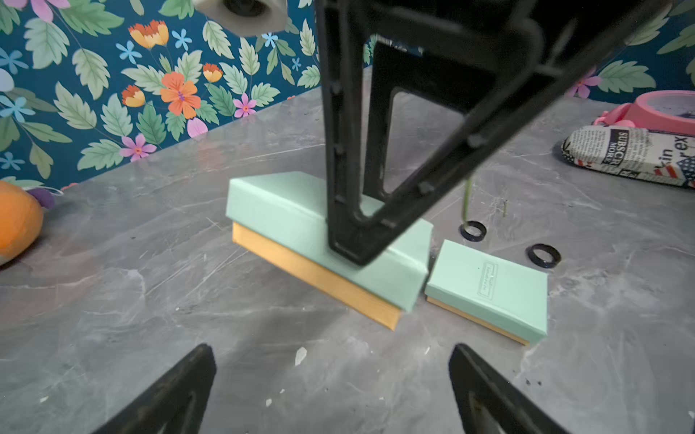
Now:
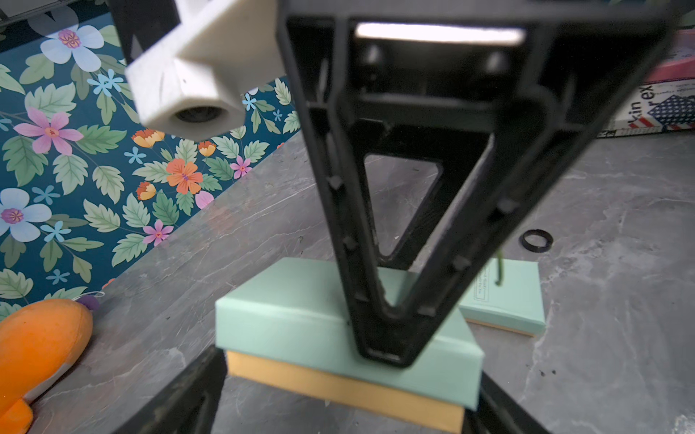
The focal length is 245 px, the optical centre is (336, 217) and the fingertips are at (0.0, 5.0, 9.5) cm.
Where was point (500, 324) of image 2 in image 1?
[496, 325]
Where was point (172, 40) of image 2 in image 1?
out of view
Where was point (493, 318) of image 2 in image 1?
[491, 317]
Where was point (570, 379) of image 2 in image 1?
[555, 393]
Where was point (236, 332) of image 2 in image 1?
[243, 209]
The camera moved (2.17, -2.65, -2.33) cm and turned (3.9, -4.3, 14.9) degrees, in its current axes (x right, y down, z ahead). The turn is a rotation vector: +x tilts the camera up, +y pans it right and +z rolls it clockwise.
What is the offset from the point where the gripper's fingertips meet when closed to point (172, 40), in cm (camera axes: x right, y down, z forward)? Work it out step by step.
Same point in image 1: out of view, so can't triangulate
Depth by eye ≈ 7.7 cm
Right of the camera ≈ -5.2 cm
Down from the camera ≈ -5.2 cm
From the fingertips = (right, down, depth) - fingertips = (-5.2, -5.2, 7.7) - (0.0, 5.0, 9.5) = (-5.2, -10.2, -1.8) cm
Would the fingertips close on that exact spot? no
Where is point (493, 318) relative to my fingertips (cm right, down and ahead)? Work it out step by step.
Same point in image 1: (491, 317)
Lens distortion: small
Without the rotation = (491, 317) rotated by (-3.9, 4.3, -14.9) degrees = (548, 293)
Disparity in x = 548 - 493 = 55 px
Pixels from centre = 548 - 336 = 212 px
Depth = (focal length · move right - pixels from centre · move ahead) / disparity = (245 · 2.17 - 212 · (-2.33)) / 55 = (531.65 - (-493.96)) / 55 = 1025.61 / 55 = 18.6 cm
Right of the camera ≈ 12.0 cm
Down from the camera ≈ 7.2 cm
From the fingertips = (right, down, depth) - fingertips = (12.0, 7.2, 18.6) - (0.0, 5.0, 9.5) = (12.0, 2.2, 9.1) cm
Would the fingertips close on that exact spot? no
